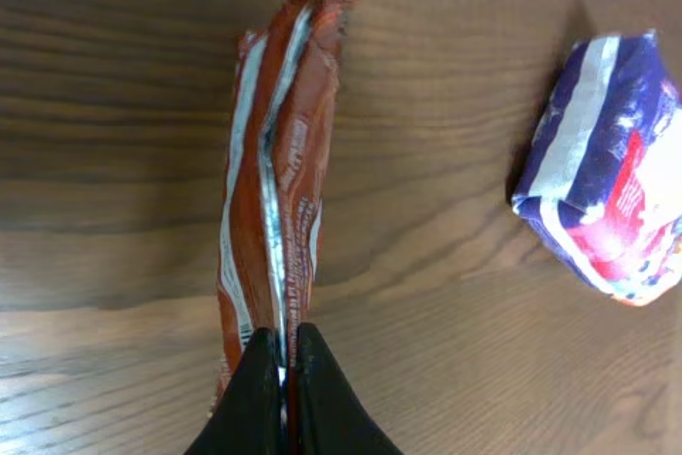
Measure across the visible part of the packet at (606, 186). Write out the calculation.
Physical size: about 12.3 cm
Endpoints: (551, 249), (681, 101)
Size in the image = sqrt((681 - 551)^2 + (249 - 101)^2) = 197 px
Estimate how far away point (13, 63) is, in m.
0.136
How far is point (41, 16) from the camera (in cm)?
13.9
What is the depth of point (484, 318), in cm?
29.1
